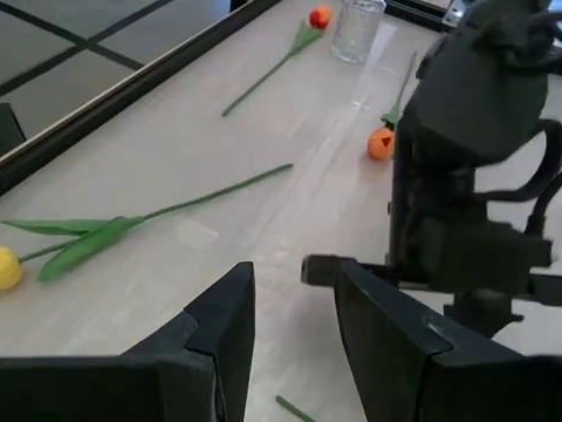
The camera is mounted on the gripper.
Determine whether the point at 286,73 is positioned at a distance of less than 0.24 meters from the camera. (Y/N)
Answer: N
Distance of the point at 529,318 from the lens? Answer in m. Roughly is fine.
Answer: Approximately 0.38 meters
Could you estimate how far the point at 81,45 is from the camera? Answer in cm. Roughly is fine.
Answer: Approximately 197 centimeters
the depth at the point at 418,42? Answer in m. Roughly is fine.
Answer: Approximately 0.71 meters
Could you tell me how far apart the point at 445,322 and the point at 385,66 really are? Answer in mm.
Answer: Approximately 635 millimeters
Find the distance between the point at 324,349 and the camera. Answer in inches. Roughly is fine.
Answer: Approximately 13 inches
